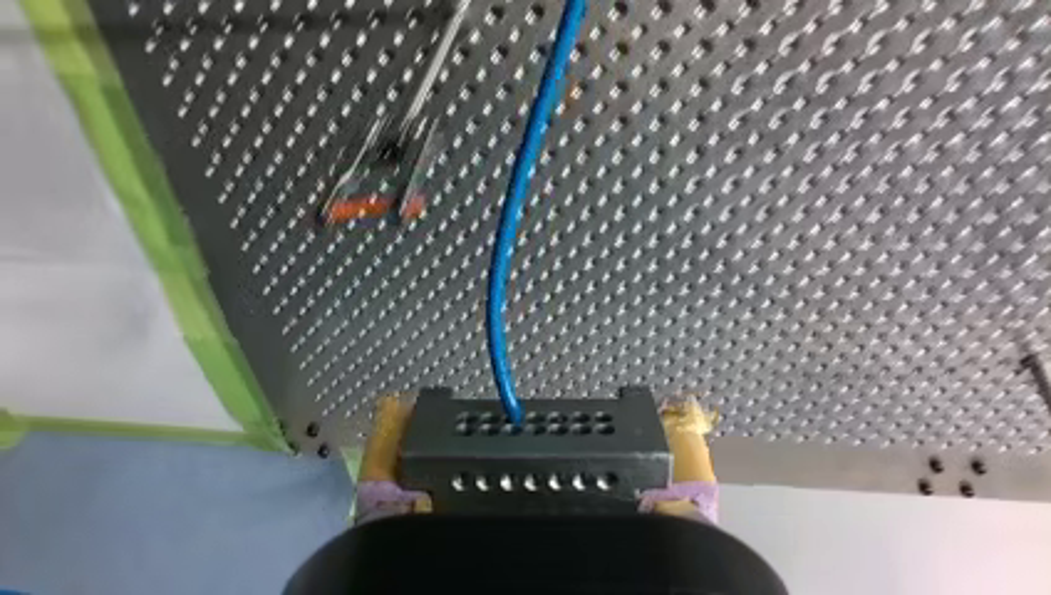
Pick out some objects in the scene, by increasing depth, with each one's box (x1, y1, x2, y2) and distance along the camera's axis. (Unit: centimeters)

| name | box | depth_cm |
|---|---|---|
| green tape | [22, 0, 288, 449] | 40.1 |
| metal tool with orange tip | [317, 0, 468, 226] | 44.0 |
| green tape | [340, 446, 364, 523] | 66.2 |
| green tape | [22, 416, 285, 451] | 68.5 |
| green tape | [0, 409, 27, 451] | 70.7 |

